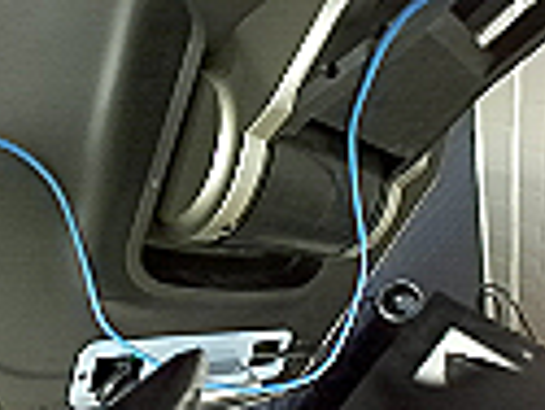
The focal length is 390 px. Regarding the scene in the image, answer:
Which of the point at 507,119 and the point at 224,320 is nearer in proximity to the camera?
the point at 224,320

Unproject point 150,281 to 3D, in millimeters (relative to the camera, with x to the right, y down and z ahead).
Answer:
(-90, 56, 283)

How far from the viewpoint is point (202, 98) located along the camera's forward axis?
253mm

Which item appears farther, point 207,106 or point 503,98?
point 503,98

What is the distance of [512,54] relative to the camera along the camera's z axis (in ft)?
0.799

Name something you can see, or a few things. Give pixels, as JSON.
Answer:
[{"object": "thin blue cable", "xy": [63, 207]}]

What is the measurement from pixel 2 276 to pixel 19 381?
79mm

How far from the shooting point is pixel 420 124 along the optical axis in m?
0.270

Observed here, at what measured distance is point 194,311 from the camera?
34.2 centimetres

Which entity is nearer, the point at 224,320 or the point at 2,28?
the point at 2,28

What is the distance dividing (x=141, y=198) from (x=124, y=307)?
3.79 inches

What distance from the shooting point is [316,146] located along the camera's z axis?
26.4 cm

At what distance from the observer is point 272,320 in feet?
1.342

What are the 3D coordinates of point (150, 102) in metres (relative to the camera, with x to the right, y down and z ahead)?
(-0.081, -0.068, 0.258)

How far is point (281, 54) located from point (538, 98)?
1039mm

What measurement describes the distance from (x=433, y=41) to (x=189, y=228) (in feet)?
0.588

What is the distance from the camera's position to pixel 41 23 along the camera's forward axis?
0.765 ft

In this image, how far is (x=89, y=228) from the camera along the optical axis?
0.896 ft
